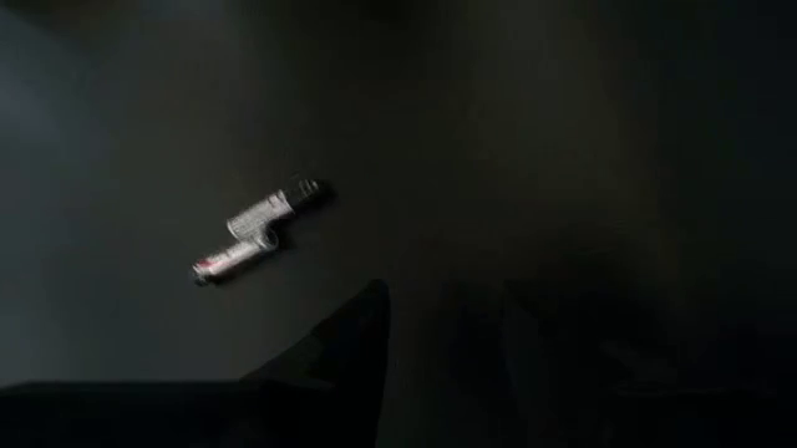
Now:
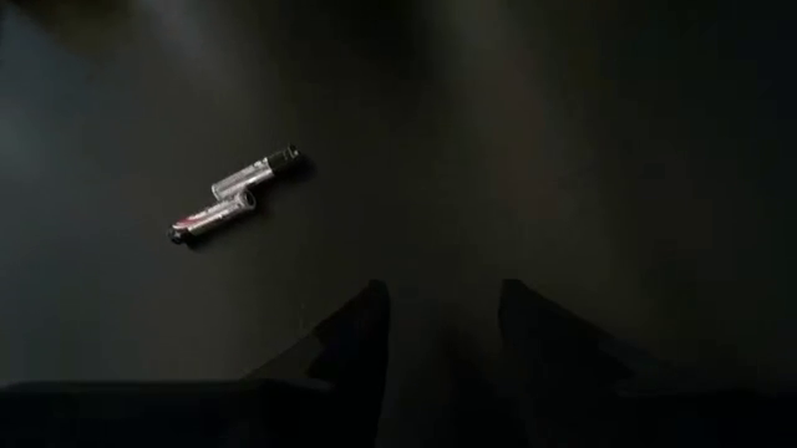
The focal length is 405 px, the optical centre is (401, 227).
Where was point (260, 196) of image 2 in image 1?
[282, 229]
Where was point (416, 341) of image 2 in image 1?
[472, 400]
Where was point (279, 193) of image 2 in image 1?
[302, 227]
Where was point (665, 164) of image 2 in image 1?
[768, 197]
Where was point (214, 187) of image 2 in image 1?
[230, 224]
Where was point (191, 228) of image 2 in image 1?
[213, 272]
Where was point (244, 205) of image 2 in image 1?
[266, 246]
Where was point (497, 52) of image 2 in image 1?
[544, 46]
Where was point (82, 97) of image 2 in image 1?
[73, 111]
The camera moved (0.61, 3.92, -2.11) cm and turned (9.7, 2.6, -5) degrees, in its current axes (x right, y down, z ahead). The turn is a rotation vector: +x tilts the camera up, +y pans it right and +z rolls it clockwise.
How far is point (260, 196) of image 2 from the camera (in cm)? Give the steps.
Match in image 1: (282, 229)
Lens distortion: small
Without the rotation = (282, 229) rotated by (-9.7, -2.6, 5) degrees = (257, 287)
Disparity in y = 287 - 196 = 91 px
Pixels from centre = 287 - 227 = 60 px
Depth = (focal length * move down - pixels from centre * move ahead) / disparity = (405 * 3.92 - 60 * (-2.11)) / 91 = (1587.6 - (-126.6)) / 91 = 1714.2 / 91 = 18.8 cm
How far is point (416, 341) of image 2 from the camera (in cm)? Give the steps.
Match in image 1: (472, 400)
Lens distortion: small
Without the rotation = (472, 400) rotated by (-9.7, -2.6, 5) degrees = (439, 492)
Disparity in y = 492 - 341 = 151 px
Pixels from centre = 492 - 227 = 265 px
Depth = (focal length * move down - pixels from centre * move ahead) / disparity = (405 * 3.92 - 265 * (-2.11)) / 151 = (1587.6 - (-559.15)) / 151 = 2146.75 / 151 = 14.2 cm
